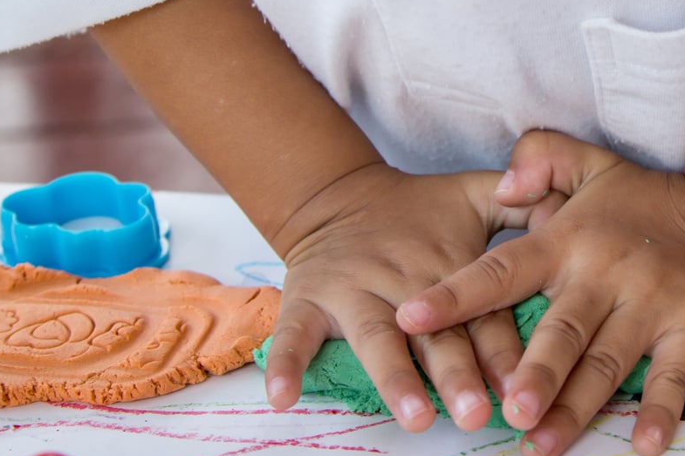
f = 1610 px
Q1. Give the 3D distance separating the green clay @ (x=366, y=396) and the blue cookie cutter @ (x=71, y=221). In meters, please. Return JSON.
A1. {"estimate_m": 0.191}

Q2. Check whether the green clay @ (x=366, y=396) lies at a greater depth than the blue cookie cutter @ (x=71, y=221). Return JSON.
A2. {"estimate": false}

Q3. Between the surface at (x=330, y=313) and the surface at (x=368, y=195), how far is it, in meters? Return JSON.
A3. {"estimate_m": 0.062}

Q4. Please report the distance between the lens and the surface at (x=284, y=109). In meters, please. Return JSON.
A4. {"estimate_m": 0.603}

Q5. Compute the depth of the surface at (x=330, y=313) in camera coordinates. In meters, please. Return JSON.
A5. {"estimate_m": 0.544}

